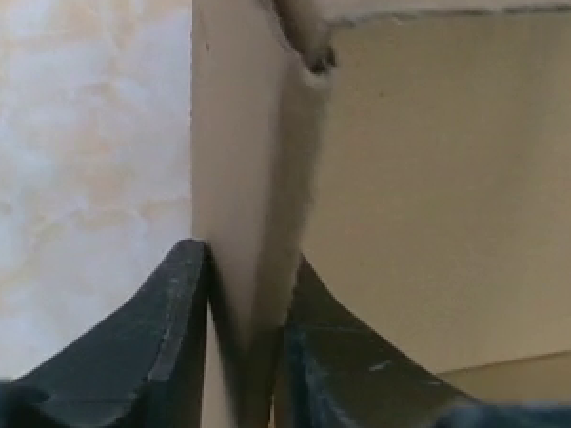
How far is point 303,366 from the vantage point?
0.089 m

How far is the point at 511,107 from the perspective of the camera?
185 mm

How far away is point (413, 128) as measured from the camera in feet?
0.595

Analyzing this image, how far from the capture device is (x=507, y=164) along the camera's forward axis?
0.197m

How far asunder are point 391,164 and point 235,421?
0.085 meters

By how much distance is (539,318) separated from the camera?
9.75 inches

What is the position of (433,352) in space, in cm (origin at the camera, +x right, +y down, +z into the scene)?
(4.7, 4.4, 24.5)

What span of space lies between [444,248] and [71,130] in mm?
124

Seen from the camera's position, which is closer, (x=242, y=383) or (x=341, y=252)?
(x=242, y=383)

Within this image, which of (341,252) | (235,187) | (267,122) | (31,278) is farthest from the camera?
(31,278)

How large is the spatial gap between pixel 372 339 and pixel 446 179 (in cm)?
10.7

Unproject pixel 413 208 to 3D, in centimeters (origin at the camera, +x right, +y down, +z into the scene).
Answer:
(3.4, -0.2, 20.0)

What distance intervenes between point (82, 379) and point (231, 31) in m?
0.051

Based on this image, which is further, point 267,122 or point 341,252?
point 341,252

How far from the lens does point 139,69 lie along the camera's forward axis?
24.9cm

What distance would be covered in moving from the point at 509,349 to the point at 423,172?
92 mm

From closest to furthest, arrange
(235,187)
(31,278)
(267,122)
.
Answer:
(267,122) < (235,187) < (31,278)

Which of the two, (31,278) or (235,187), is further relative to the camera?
(31,278)

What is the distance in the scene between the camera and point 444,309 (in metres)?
0.231

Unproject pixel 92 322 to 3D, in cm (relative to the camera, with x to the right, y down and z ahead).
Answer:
(-6.2, 3.4, 23.5)

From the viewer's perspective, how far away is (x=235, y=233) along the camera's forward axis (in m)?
0.112

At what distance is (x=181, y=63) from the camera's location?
252 mm

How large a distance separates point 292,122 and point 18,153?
0.591 ft
